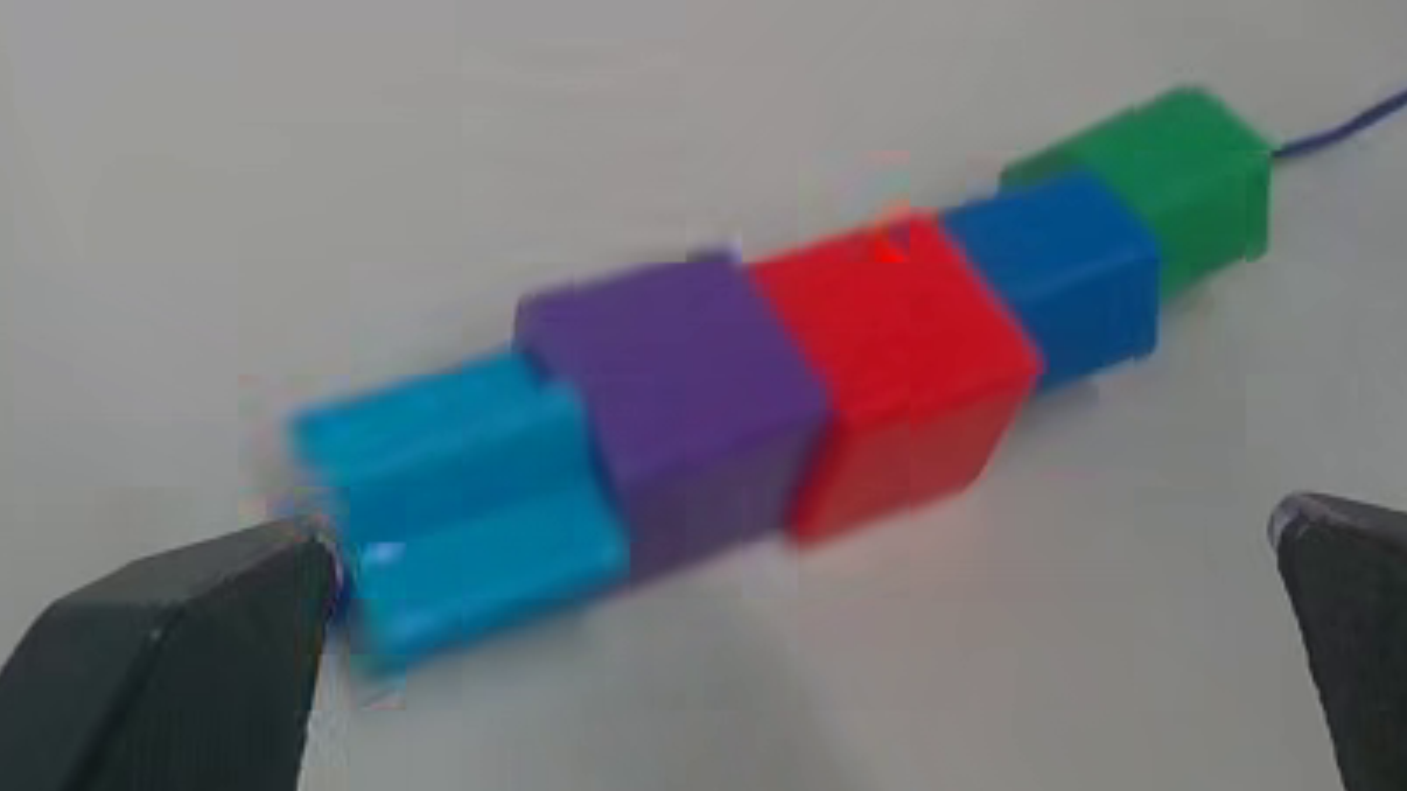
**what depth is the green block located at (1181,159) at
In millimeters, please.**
212mm.

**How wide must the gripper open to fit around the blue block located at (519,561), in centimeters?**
1.3cm.

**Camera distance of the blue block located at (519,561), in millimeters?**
163mm.

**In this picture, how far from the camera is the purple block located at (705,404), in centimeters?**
16.9cm.

